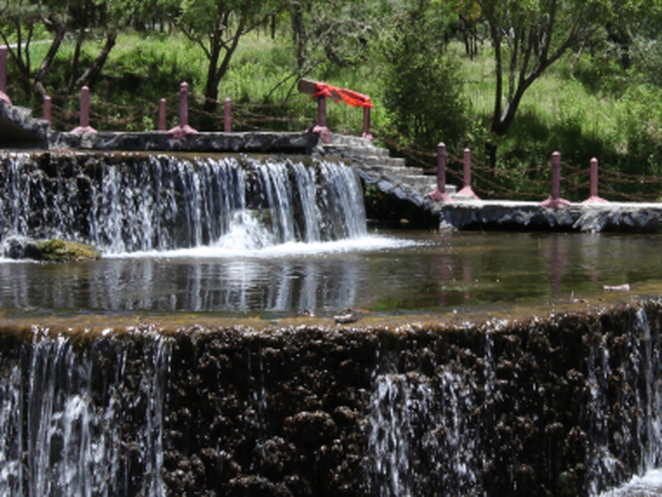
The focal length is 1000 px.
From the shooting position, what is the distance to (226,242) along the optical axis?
46.0 feet

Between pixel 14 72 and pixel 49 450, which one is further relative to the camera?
pixel 14 72

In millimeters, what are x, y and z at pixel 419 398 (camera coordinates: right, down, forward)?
(537, 884, 6012)

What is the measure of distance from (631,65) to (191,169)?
1606 centimetres

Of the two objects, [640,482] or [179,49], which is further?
[179,49]

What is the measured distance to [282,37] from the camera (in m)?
36.6

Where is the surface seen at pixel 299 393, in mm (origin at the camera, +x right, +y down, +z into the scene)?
(-165, 820, 5861)

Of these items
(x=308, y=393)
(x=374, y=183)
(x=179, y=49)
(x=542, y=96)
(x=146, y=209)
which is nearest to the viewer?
(x=308, y=393)

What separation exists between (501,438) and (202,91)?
85.2ft

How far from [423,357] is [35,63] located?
2947 cm

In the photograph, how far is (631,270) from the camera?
424 inches

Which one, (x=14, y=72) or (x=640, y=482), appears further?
(x=14, y=72)

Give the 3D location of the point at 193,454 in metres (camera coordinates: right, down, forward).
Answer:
(-0.75, 1.13, 5.79)

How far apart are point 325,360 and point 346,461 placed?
58 centimetres

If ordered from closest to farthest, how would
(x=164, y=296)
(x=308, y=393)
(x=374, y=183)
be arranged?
(x=308, y=393) → (x=164, y=296) → (x=374, y=183)

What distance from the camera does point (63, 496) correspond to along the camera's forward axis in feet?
19.6

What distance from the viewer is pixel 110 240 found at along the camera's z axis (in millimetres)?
13194

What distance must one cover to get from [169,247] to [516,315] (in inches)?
309

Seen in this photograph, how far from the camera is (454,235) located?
56.0ft

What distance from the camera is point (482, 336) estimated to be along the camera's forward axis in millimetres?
6167

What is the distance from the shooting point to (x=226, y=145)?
22.5m

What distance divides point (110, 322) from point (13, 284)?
11.7ft

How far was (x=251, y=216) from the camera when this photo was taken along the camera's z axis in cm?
1449
